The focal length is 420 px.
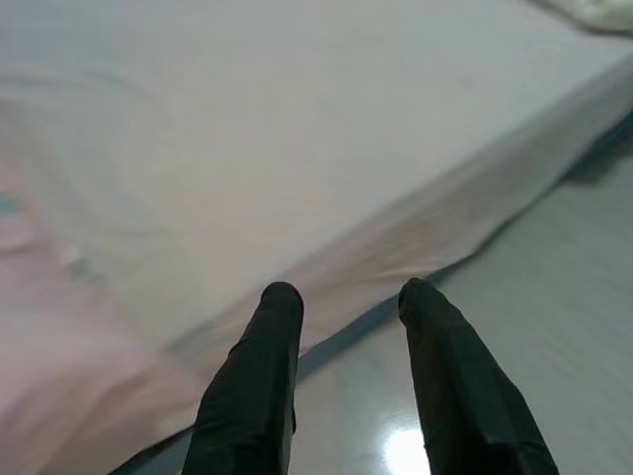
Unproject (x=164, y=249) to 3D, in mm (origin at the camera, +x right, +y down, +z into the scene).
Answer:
(-157, 13, 430)

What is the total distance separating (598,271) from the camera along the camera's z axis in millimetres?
915

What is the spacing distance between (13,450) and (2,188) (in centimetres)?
20.8

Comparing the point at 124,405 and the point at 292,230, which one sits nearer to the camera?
the point at 124,405

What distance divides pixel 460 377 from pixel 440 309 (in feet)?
0.07

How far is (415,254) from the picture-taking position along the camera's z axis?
22.96 inches

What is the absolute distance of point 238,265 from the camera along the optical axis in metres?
0.43

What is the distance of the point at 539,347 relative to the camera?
0.83 metres

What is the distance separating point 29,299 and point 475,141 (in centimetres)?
51.1

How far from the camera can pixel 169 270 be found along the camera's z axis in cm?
41.8

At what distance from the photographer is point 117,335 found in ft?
0.93

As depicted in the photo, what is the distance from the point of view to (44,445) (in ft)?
0.80

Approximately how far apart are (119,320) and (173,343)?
0.297ft

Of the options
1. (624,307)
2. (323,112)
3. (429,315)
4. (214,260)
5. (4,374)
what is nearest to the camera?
(429,315)

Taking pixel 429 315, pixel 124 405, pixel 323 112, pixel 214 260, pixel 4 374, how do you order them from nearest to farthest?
pixel 429 315
pixel 4 374
pixel 124 405
pixel 214 260
pixel 323 112

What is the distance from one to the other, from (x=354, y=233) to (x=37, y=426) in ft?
1.07

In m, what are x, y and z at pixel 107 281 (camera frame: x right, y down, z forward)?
(-0.203, 0.043, 0.405)

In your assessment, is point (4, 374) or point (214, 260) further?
point (214, 260)

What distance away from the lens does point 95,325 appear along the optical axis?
0.919 feet

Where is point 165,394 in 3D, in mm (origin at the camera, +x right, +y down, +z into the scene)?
(-112, 117, 307)

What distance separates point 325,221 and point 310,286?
0.244 feet

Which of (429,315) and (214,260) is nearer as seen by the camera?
(429,315)

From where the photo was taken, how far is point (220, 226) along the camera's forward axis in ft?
1.48
